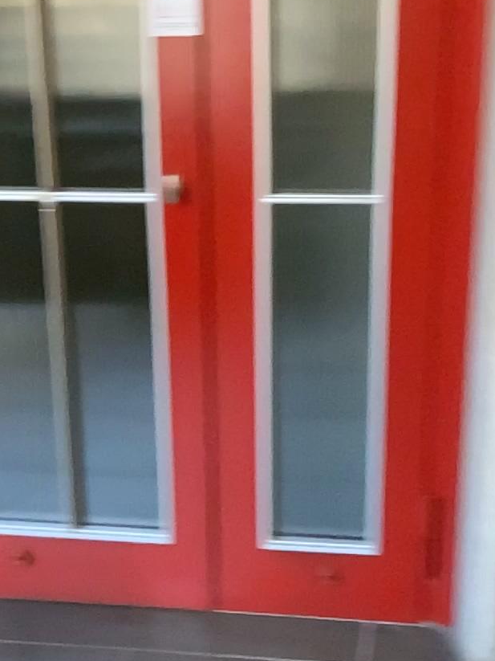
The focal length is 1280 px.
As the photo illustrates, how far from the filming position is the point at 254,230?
10.00 ft

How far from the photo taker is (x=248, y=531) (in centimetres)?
326

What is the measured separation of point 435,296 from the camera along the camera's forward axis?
298cm

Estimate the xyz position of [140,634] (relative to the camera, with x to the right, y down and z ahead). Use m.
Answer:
(-0.27, 0.76, 3.17)

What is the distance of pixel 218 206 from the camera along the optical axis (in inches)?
120

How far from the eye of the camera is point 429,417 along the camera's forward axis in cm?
306

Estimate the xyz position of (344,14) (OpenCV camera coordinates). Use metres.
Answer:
(0.22, -0.70, 2.94)

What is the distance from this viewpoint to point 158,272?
122 inches

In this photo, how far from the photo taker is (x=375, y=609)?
3.19m

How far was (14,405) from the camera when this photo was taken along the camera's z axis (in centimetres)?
325

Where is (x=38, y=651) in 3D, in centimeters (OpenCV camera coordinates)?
(-52, 79, 308)

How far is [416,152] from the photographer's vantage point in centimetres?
294
